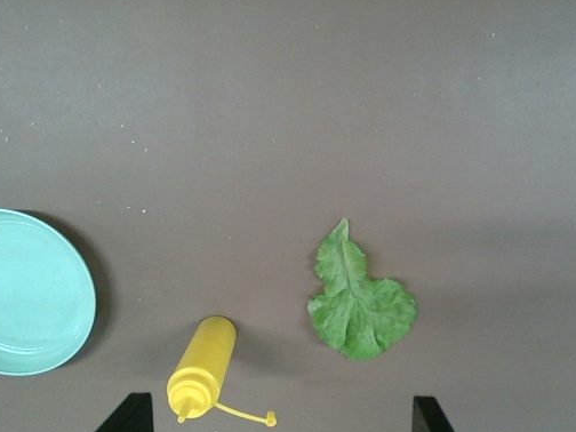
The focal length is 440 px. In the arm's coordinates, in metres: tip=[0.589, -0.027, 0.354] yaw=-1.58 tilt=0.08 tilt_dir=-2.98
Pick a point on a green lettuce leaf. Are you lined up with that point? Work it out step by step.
Green lettuce leaf: at (357, 302)
Going straight down, the gripper lands at: (299, 237)
Offset right in the picture: about 0.067 m
Offset up in the picture: about -0.075 m
Picture right, in the arm's axes = (cos(yaw), sin(yaw)) = (cos(-1.58), sin(-1.58)) = (-0.009, -1.000)
Picture up, in the arm's axes = (-sin(yaw), cos(yaw)) = (1.000, -0.009)
Move = offset right * picture right + offset up * picture up = 0.067 * (-0.009, -1.000) + (-0.075) * (1.000, -0.009) = (-0.076, -0.066) m
Target = tip + move = (0.589, -0.027) + (-0.076, -0.066) = (0.513, -0.093) m
Length of the move = sqrt((-0.076)^2 + (-0.066)^2) = 0.101 m
Lined up (within 0.02 m)? 0.101 >= 0.02, so no
